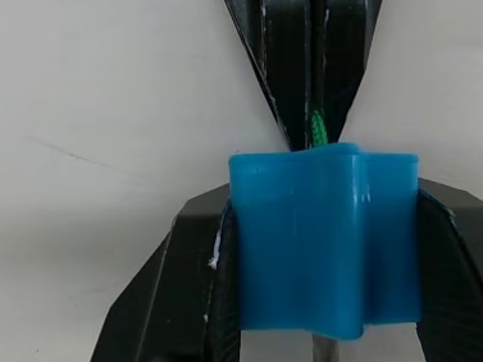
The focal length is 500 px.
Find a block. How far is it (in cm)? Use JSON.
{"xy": [324, 242], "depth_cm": 7.7}
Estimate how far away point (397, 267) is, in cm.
8.0
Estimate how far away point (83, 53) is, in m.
0.101
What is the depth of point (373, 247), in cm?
8.0
